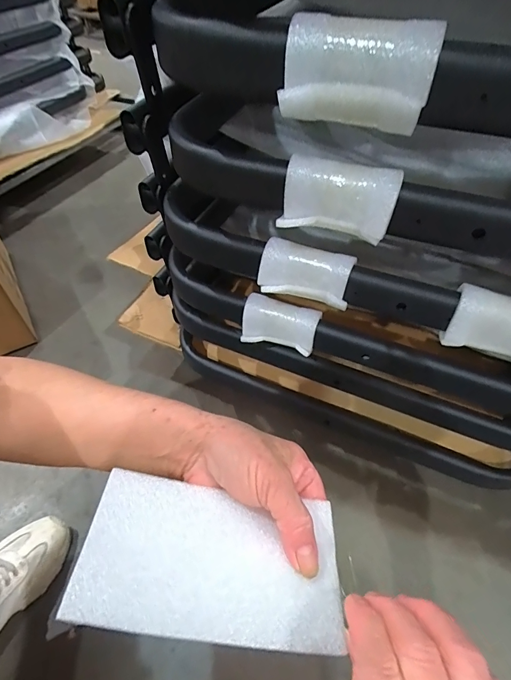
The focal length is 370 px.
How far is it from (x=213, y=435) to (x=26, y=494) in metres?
0.519

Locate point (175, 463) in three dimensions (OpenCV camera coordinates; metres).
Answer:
(-0.052, 0.081, 0.243)

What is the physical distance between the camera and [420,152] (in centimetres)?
42.5

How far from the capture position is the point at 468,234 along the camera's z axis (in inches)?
10.18

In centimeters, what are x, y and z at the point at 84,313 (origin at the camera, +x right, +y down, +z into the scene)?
(-39.3, -6.2, 85.2)

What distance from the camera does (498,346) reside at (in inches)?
11.95

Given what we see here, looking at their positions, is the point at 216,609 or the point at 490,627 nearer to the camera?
the point at 216,609

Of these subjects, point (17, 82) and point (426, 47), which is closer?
point (426, 47)

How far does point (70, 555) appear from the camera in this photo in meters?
0.535

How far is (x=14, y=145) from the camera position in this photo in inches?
41.60

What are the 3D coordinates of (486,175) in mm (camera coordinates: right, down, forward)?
(241, -171, 388)

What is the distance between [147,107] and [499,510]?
71.3cm

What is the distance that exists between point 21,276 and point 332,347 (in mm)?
883

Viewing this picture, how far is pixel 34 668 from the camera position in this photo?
0.458m

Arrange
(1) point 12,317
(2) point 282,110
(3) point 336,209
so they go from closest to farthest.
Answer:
(2) point 282,110, (3) point 336,209, (1) point 12,317

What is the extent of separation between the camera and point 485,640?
0.495 meters

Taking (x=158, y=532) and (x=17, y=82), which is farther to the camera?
(x=17, y=82)

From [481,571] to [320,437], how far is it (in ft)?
0.941

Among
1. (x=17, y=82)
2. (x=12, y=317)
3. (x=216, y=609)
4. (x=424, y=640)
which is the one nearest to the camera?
(x=424, y=640)

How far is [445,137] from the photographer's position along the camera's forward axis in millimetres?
410

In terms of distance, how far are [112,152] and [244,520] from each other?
1.488 meters

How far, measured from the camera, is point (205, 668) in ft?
1.516

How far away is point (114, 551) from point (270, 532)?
8.8 cm
